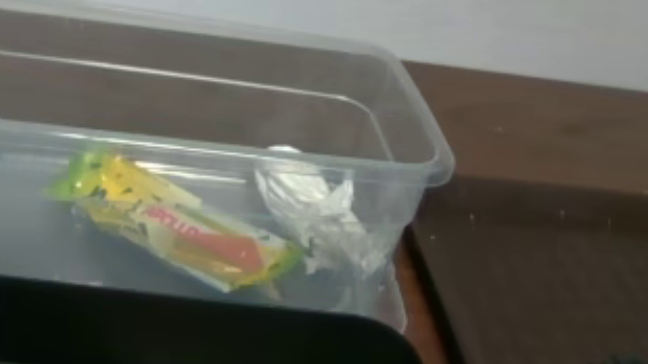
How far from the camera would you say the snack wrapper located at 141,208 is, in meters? 0.270
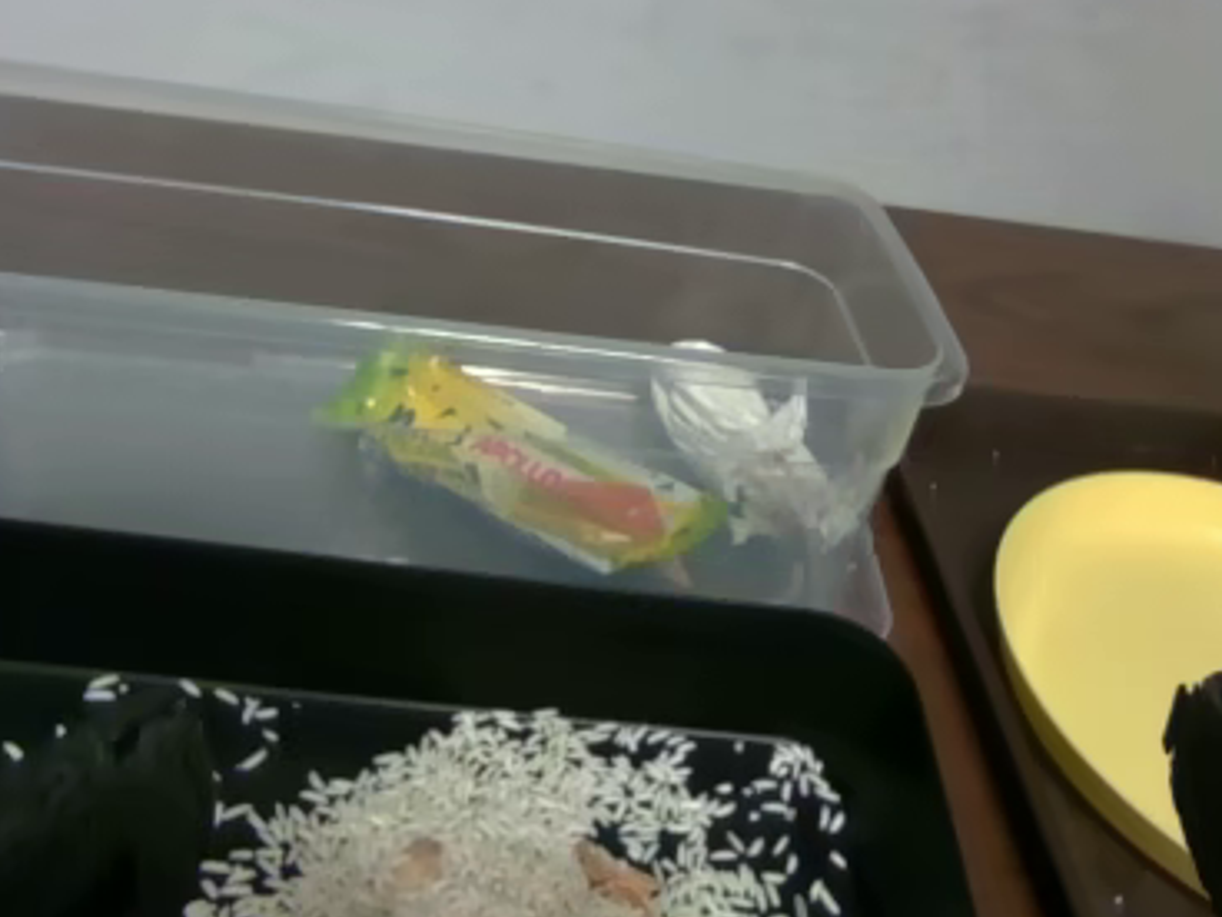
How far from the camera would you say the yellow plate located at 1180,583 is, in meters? 0.379
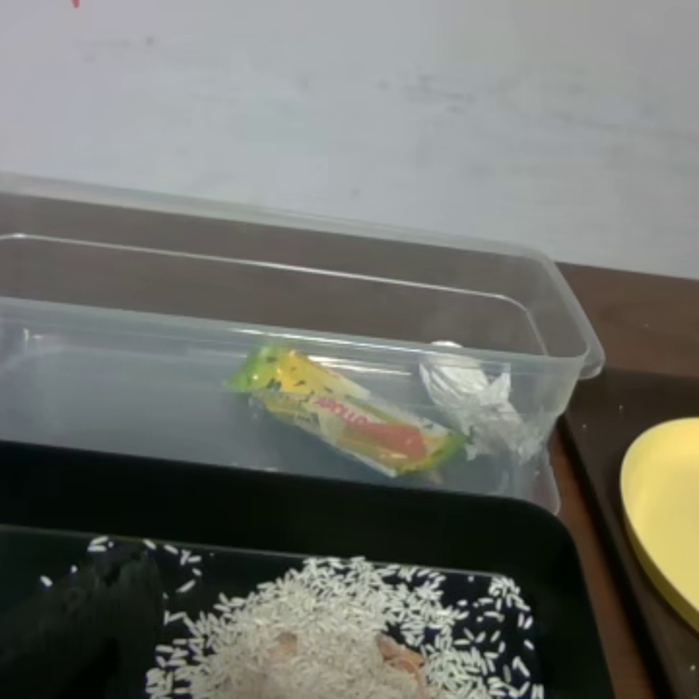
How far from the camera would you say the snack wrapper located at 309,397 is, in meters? 0.270
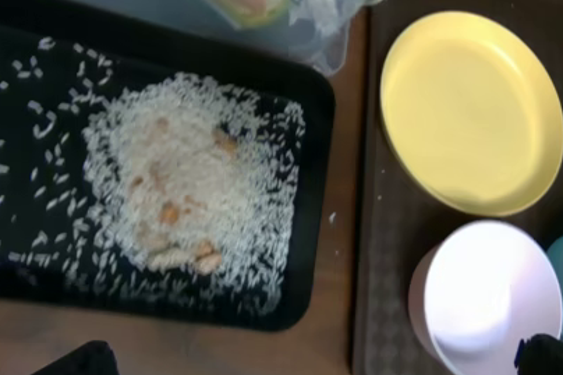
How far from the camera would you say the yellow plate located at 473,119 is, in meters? 0.406
